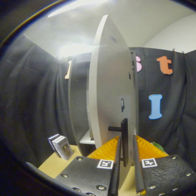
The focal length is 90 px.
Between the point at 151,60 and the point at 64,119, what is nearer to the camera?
the point at 151,60

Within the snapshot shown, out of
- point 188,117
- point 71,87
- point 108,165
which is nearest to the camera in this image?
point 108,165

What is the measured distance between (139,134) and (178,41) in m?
1.656

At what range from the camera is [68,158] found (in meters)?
0.613

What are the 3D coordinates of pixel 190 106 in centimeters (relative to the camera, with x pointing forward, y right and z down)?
(61.4, 104.0, 10.4)

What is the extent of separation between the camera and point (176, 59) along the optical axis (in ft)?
2.229

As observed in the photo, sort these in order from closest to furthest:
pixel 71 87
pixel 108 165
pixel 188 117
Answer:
1. pixel 108 165
2. pixel 71 87
3. pixel 188 117

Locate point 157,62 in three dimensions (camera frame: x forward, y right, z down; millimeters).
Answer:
(754, 612, -478)

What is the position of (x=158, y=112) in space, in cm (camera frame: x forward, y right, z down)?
(76.5, 61.5, 18.1)

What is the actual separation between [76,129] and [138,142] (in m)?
0.465

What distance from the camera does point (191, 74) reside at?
1.937 feet

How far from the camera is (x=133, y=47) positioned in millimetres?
816

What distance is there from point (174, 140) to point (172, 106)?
1.952 feet

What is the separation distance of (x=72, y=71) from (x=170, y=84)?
95.8cm

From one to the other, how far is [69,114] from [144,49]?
1241 mm

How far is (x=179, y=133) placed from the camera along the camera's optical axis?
694 millimetres

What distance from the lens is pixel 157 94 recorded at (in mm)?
764

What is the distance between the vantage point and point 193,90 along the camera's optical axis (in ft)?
1.875

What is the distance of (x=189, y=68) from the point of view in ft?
1.948

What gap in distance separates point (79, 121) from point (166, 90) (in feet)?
2.961

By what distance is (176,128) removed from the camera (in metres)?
0.717

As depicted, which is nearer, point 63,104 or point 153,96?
point 153,96

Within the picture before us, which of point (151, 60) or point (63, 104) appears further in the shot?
point (63, 104)
